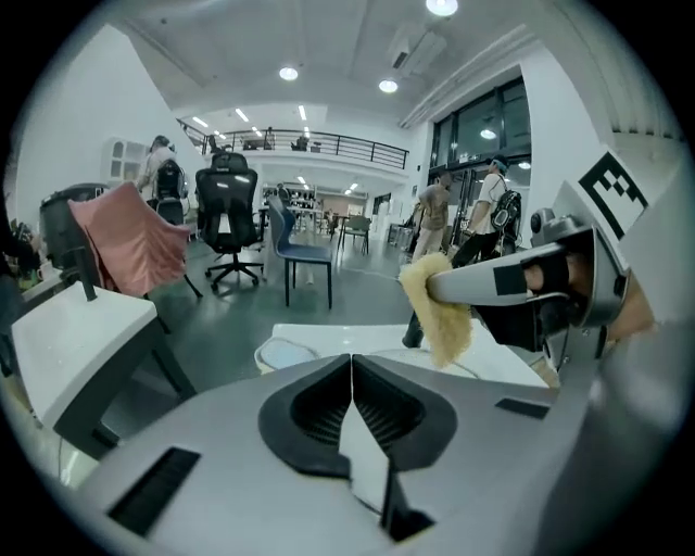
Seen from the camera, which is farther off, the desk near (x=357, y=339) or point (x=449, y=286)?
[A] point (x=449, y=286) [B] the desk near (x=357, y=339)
[B] the desk near (x=357, y=339)
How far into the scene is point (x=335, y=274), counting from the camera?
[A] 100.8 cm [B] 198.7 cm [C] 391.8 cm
[B] 198.7 cm
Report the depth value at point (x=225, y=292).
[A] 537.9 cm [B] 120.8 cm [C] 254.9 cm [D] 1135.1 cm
[B] 120.8 cm
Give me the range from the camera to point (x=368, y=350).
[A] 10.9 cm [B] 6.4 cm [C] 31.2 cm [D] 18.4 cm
[C] 31.2 cm
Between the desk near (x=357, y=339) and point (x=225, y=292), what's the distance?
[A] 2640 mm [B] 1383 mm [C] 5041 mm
[B] 1383 mm
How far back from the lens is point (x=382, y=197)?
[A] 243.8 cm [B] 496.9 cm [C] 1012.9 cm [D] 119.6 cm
[B] 496.9 cm
